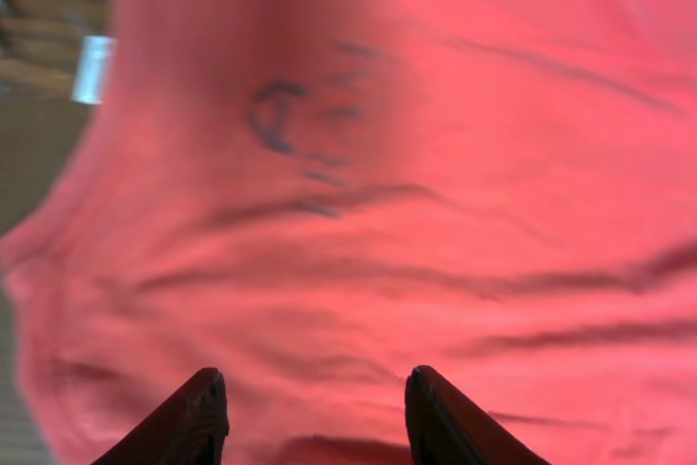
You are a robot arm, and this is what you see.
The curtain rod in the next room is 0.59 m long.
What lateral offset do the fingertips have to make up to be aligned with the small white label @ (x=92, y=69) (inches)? 4.2 left
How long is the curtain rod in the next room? 0.59 m
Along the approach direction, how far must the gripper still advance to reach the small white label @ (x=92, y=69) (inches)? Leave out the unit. 6.1
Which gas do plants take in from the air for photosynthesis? Carbon dioxide
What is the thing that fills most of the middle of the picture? A piece of red fabric
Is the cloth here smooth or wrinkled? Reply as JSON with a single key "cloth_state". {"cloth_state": "wrinkled"}
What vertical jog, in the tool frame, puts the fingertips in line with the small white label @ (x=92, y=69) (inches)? 2.0 up
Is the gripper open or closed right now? The gripper is open, with a gap between its two fingers.
